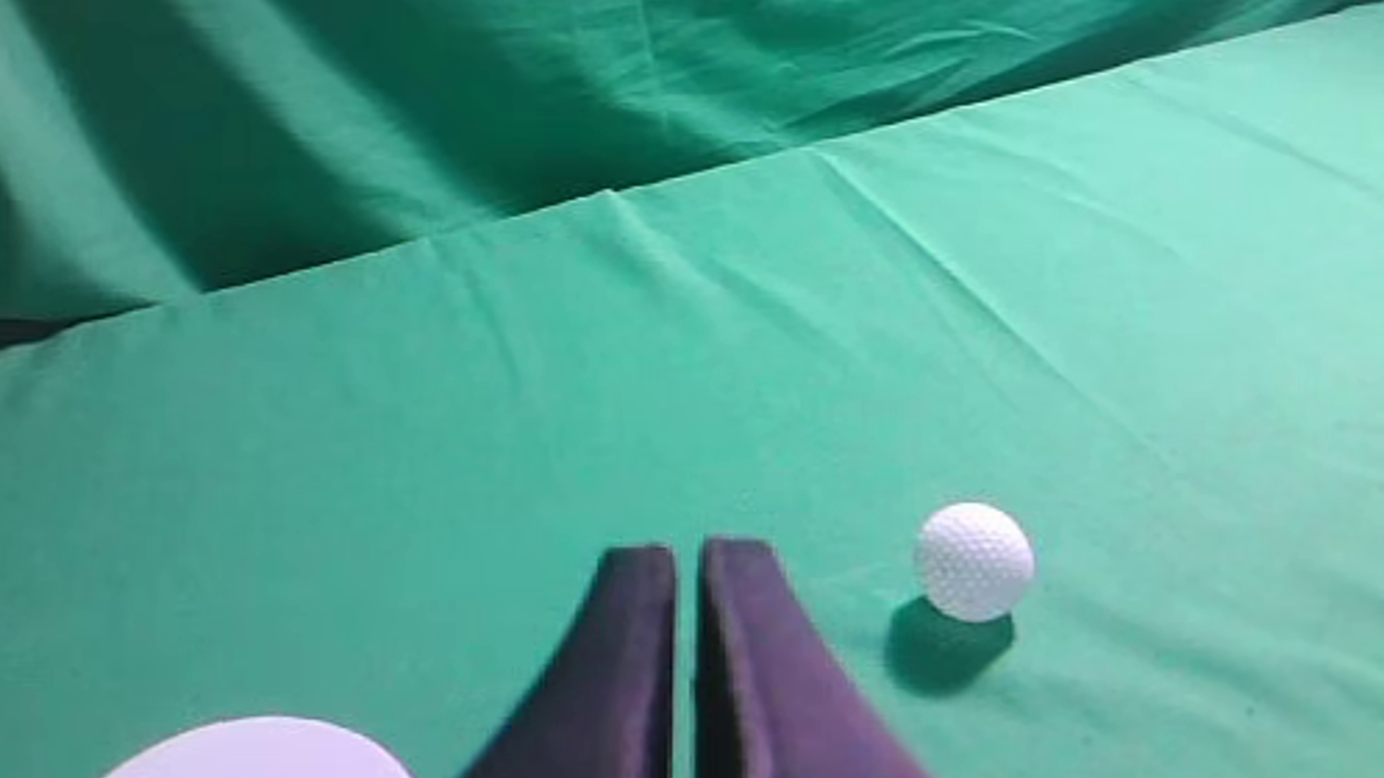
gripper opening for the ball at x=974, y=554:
4.0 cm.
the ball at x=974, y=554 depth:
46.2 cm.
